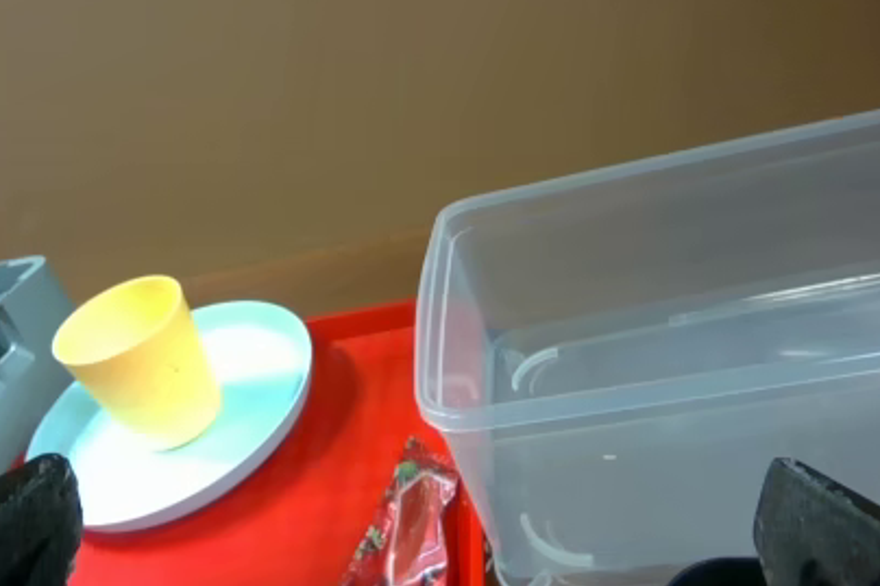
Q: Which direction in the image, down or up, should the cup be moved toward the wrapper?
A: Down.
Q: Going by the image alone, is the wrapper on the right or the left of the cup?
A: Right.
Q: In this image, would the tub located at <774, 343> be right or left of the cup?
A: Right.
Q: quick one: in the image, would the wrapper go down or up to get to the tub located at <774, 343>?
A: Up.
